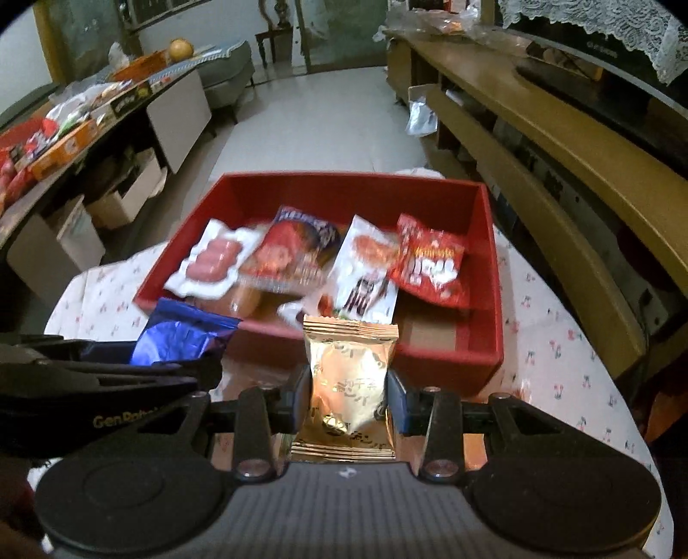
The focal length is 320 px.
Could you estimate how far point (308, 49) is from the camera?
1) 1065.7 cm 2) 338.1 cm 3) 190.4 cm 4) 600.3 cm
3
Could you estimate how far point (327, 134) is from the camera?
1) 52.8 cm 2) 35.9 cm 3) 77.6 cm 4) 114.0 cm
4
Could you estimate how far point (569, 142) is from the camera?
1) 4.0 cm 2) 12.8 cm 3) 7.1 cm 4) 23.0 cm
4
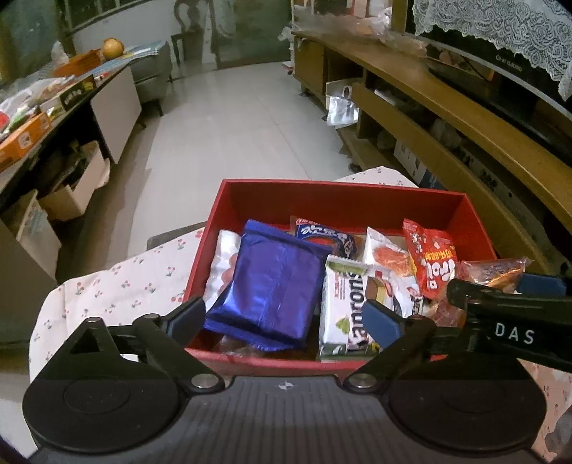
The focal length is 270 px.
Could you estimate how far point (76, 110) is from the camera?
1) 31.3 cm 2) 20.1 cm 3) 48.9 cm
3
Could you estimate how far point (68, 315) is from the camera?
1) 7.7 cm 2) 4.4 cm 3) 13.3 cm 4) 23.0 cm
4
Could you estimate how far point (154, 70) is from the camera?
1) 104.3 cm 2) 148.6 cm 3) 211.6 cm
1
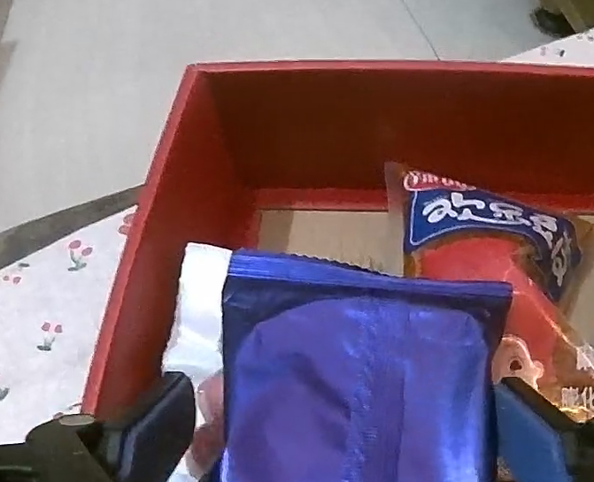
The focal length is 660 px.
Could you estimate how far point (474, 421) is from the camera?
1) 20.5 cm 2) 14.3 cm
2
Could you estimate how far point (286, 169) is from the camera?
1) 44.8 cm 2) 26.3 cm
2
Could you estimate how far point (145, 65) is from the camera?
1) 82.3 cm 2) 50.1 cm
1
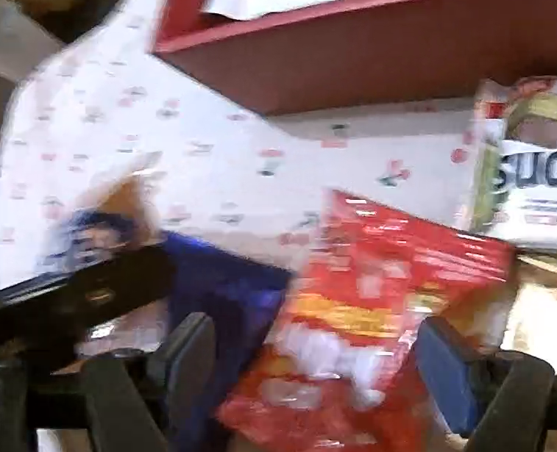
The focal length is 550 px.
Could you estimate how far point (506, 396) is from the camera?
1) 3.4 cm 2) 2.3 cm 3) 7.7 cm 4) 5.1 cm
3
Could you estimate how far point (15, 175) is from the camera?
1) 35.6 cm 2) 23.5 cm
1
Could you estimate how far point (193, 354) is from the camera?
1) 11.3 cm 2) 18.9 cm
1
